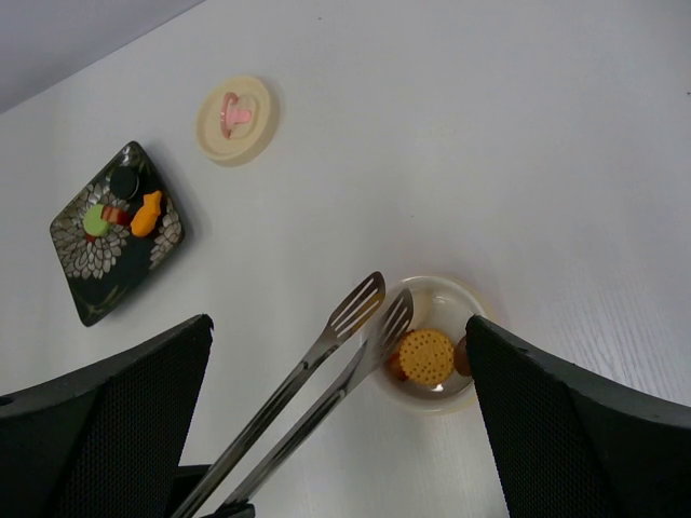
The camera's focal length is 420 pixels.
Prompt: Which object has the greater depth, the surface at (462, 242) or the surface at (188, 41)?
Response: the surface at (188, 41)

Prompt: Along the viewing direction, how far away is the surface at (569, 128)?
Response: approximately 383mm

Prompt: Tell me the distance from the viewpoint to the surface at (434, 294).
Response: approximately 377mm

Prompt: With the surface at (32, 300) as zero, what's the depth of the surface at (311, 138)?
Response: approximately -130mm

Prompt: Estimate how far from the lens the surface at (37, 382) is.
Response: approximately 580mm

